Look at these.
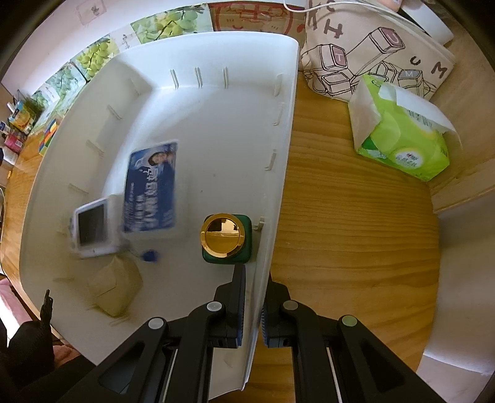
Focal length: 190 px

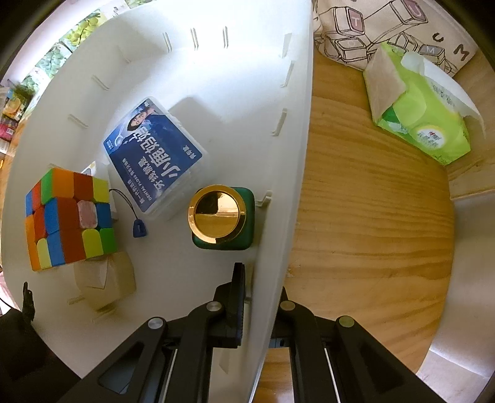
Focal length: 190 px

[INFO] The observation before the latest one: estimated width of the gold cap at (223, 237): 1.3 inches
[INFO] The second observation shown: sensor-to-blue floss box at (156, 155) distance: 4.3 inches
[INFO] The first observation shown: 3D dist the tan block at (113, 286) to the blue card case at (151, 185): 4.1 inches
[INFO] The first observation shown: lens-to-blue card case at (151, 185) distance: 5.8 inches
